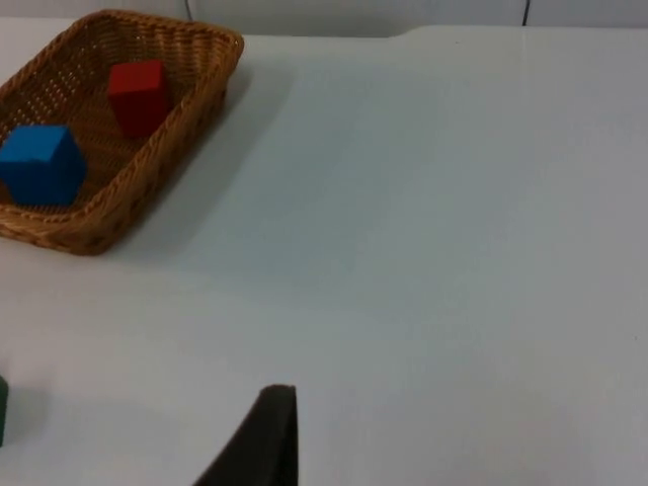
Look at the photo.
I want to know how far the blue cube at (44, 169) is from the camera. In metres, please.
around 0.520m
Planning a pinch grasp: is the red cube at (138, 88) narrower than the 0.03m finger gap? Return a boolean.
false
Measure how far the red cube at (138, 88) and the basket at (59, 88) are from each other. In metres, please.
around 0.115m
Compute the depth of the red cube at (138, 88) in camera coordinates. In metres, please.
around 0.570m
